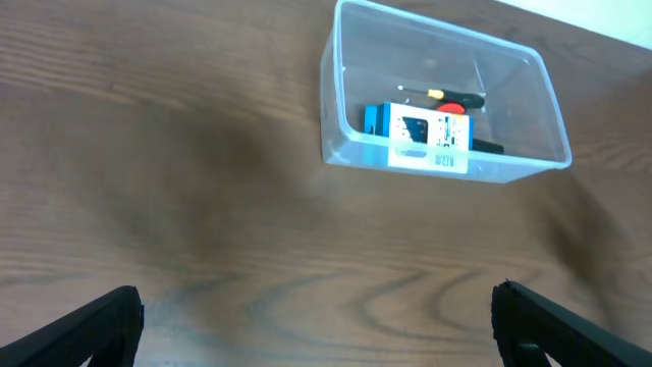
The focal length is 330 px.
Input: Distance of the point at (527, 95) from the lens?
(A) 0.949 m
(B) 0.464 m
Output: B
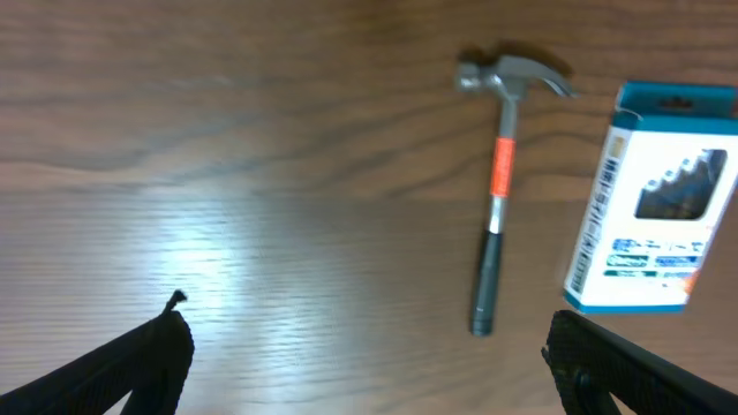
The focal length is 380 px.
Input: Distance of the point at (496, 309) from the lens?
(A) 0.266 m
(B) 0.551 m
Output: A
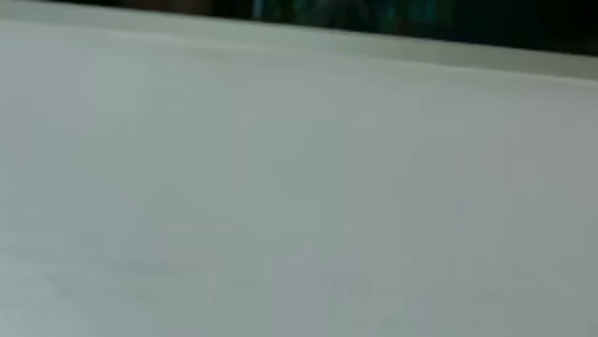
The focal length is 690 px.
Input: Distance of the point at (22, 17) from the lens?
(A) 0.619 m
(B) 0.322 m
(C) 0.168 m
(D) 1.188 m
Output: A
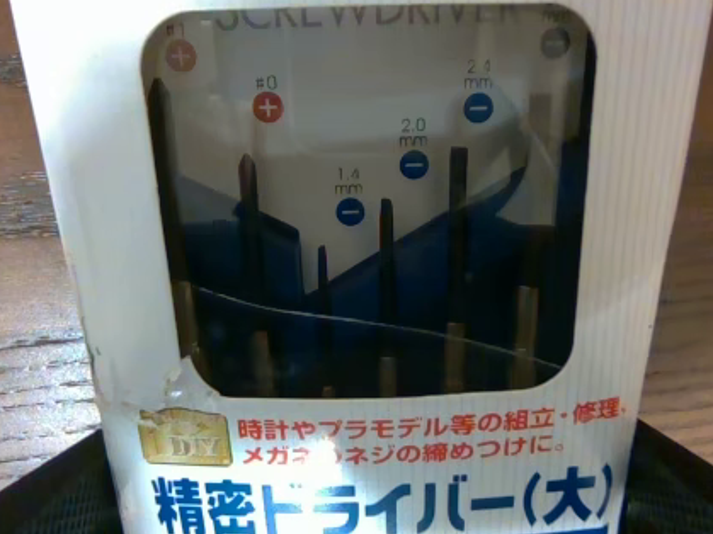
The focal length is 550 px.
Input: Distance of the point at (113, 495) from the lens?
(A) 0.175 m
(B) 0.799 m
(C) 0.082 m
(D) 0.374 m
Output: C
